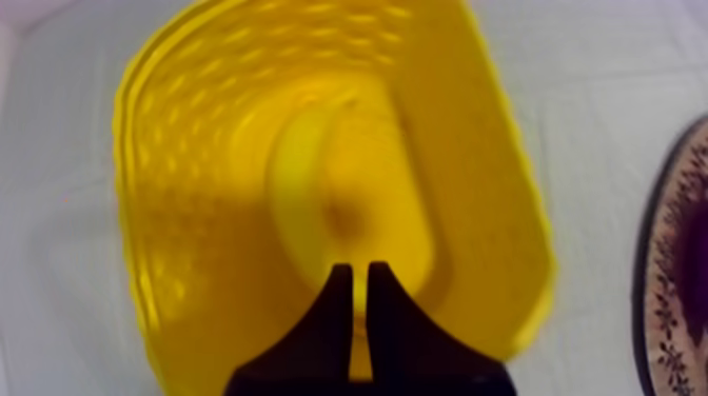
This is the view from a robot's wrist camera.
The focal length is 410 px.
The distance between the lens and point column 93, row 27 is thirteen inches.
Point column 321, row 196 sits eleven inches from the camera.
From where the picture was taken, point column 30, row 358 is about eleven inches away.
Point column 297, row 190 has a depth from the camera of eleven inches.
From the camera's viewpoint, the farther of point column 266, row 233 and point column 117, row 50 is point column 117, row 50.
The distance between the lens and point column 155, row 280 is eight inches.
